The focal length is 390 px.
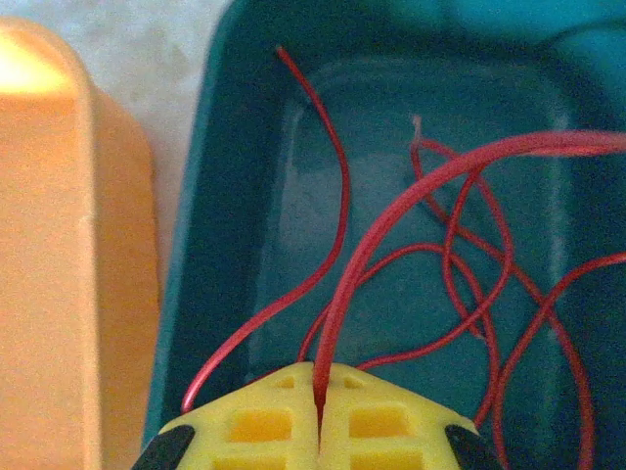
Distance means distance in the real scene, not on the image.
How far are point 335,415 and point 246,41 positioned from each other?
135 mm

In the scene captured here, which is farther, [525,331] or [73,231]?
[73,231]

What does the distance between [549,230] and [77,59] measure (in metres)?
0.210

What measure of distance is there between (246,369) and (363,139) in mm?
124

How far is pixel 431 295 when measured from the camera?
0.579 ft

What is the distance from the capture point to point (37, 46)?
0.159 meters

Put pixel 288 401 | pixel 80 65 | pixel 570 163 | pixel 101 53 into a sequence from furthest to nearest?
1. pixel 101 53
2. pixel 570 163
3. pixel 80 65
4. pixel 288 401

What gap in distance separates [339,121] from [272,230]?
0.063 meters

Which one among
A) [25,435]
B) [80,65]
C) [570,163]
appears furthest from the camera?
[25,435]

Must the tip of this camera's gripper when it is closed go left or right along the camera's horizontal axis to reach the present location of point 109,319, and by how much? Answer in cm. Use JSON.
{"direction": "left", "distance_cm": 7.7}

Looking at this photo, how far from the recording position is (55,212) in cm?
21.2

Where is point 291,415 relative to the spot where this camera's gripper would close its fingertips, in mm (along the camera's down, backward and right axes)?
(-4, 25, -4)

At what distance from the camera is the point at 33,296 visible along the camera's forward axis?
0.685 feet

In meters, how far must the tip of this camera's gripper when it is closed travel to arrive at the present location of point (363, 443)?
0.035

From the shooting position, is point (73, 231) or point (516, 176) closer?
point (516, 176)

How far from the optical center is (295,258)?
7.35 inches

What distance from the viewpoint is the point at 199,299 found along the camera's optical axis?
140 millimetres

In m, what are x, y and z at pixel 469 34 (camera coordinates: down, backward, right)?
(-0.089, -0.165, 0.068)

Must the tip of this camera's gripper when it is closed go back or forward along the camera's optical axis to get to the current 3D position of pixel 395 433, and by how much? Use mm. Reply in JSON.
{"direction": "back", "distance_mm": 22}

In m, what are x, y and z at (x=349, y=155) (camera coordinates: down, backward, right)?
(-0.041, -0.188, 0.018)

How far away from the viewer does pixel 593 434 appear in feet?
0.481

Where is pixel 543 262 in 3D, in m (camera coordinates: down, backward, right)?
(0.011, -0.169, 0.102)

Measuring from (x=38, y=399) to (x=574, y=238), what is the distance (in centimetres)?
27.4

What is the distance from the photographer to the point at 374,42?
17.6 centimetres

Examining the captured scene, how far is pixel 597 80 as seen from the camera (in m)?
0.154

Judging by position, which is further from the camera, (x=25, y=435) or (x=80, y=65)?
(x=25, y=435)

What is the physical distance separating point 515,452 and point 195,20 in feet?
0.884
